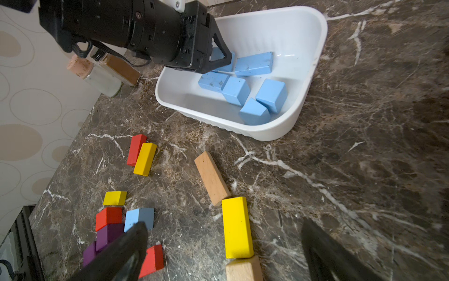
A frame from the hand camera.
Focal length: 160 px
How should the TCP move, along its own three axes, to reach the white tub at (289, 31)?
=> 0.090 metres right; 0.115 metres up; 0.200 metres forward
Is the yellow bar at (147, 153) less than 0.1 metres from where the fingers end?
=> No
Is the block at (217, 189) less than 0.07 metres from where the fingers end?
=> No
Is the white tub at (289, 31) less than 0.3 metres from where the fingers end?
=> Yes
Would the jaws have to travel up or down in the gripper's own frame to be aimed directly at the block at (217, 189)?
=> Down
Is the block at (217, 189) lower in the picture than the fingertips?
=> No
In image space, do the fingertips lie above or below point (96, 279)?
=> Above
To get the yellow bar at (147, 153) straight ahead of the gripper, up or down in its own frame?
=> Down
